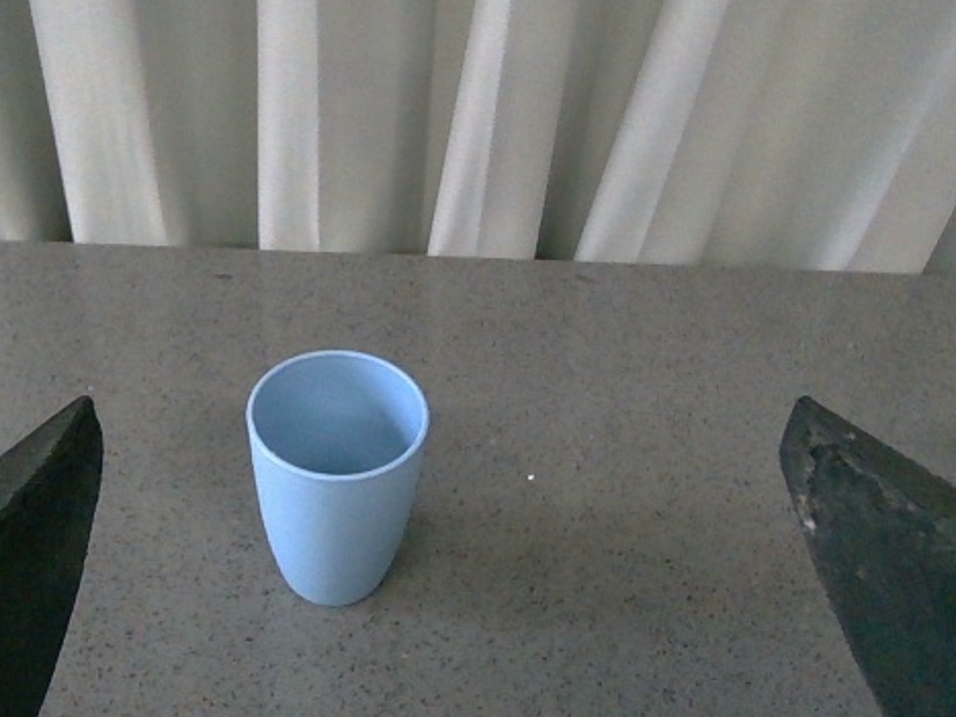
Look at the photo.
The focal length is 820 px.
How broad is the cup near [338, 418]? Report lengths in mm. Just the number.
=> 68
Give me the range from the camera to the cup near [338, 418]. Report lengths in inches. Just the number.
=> 15.9
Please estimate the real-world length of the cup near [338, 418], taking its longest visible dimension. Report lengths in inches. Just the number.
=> 4.6
